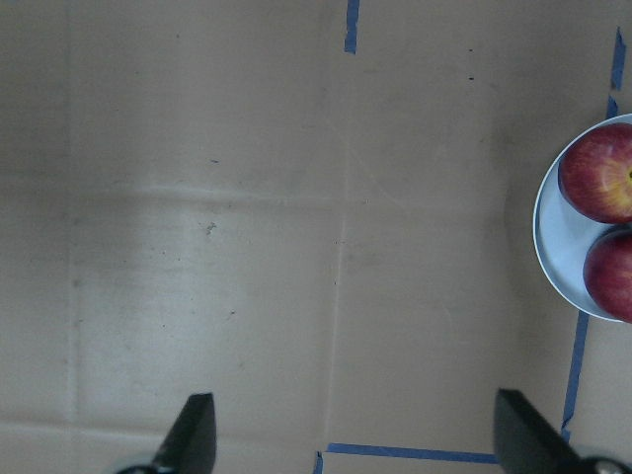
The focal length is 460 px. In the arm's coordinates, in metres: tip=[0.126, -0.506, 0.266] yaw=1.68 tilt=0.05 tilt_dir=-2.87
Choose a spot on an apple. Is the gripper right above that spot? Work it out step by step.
Apple: at (595, 167)
Going straight down, the gripper lands at: (335, 283)
Gap right in the picture ≈ 0.197 m
Gap up in the picture ≈ 0.097 m
Picture right, in the arm's axes = (cos(yaw), sin(yaw)) = (cos(1.68), sin(1.68)) = (-0.109, 0.994)
Picture up, in the arm's axes = (-sin(yaw), cos(yaw)) = (-0.994, -0.109)
Move = gap right × picture right + gap up × picture up = 0.197 × (-0.109, 0.994) + 0.097 × (-0.994, -0.109) = (-0.118, 0.185) m
New position = tip + move = (0.126, -0.506) + (-0.118, 0.185) = (0.008, -0.321) m
Distance to move = √((-0.118)² + 0.185²) = 0.219 m
Lined up (within 0.02 m)? 0.219 ≥ 0.02, so no
